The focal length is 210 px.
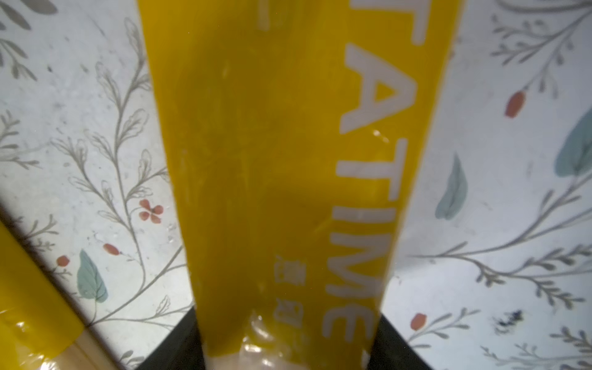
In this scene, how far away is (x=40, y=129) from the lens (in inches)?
3.42

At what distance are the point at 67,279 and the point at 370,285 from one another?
158mm

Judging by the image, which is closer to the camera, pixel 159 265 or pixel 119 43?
pixel 119 43

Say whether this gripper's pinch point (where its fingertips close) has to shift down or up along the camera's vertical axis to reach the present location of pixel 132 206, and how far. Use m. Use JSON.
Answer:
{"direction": "up", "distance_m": 0.039}

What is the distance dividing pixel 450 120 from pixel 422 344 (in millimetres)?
112

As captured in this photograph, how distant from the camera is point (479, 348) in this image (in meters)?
0.11

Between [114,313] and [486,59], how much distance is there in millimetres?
206

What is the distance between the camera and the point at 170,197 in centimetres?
9.3

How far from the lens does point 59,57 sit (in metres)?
0.08

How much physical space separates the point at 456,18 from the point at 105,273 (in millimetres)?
184

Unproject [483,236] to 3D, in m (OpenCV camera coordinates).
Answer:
(0.086, 0.023, 0.090)

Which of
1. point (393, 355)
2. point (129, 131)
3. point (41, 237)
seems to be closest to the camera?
point (393, 355)

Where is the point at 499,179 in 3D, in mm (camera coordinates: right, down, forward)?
(85, 0, 81)

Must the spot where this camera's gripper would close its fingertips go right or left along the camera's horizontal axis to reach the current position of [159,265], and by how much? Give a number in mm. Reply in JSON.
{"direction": "left", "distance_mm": 64}

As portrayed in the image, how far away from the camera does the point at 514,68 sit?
6.9cm

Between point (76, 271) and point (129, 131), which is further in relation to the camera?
point (76, 271)

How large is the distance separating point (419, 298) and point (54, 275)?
0.637ft

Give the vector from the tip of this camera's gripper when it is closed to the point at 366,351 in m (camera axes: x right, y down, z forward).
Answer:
(0.030, 0.006, -0.021)

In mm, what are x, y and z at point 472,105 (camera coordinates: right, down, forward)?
(67, -25, 74)

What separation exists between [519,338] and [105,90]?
221 millimetres

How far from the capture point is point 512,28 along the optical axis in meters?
0.07

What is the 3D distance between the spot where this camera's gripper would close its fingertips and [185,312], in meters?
0.06

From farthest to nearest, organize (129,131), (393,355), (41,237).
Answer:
(41,237)
(129,131)
(393,355)

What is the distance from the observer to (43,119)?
8.6 centimetres

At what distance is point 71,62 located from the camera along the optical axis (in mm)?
78

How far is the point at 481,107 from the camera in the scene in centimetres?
7.4

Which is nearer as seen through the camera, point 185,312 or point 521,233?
point 521,233
